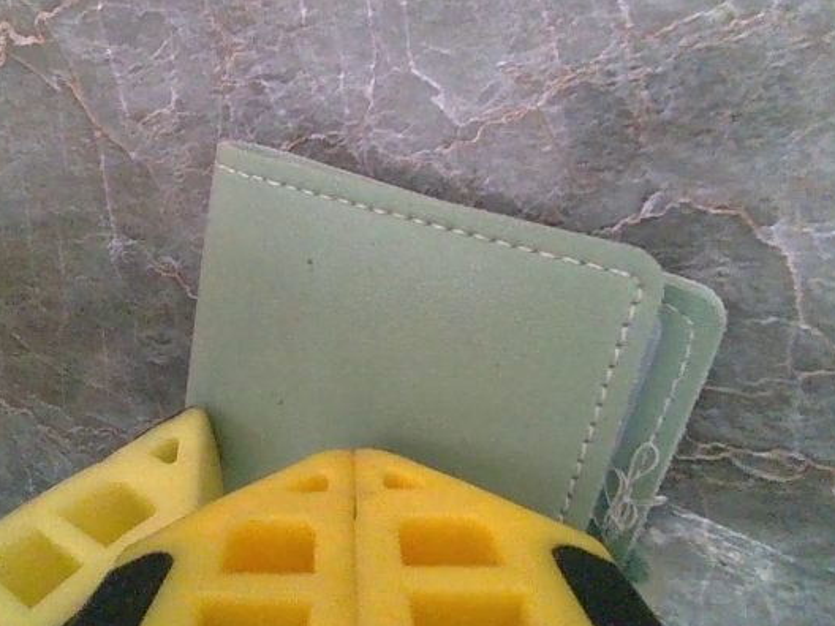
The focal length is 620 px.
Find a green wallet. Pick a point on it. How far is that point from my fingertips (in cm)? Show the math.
Where the fingertips would meet: at (358, 478), depth ~ 9.3 cm
Green wallet: at (516, 354), depth ~ 8.4 cm
Ahead = object depth - fingertip depth = 8.4 - 9.3 = -0.9 cm
Right of the fingertips ~ 2.1 cm
Down from the fingertips ~ -2.0 cm
Distance = sqrt(ahead**2 + right**2 + down**2) = sqrt((-0.9)**2 + 2.1**2 + (-2.0)**2) = 3.0 cm
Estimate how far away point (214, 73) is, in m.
0.115
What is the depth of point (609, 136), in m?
0.088
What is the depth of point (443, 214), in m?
0.085
